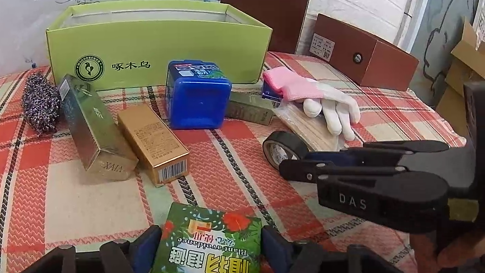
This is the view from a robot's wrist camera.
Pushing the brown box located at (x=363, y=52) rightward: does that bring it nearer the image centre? no
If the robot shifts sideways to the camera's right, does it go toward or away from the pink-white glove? toward
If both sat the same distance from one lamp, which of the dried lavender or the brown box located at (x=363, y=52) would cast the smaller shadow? the dried lavender
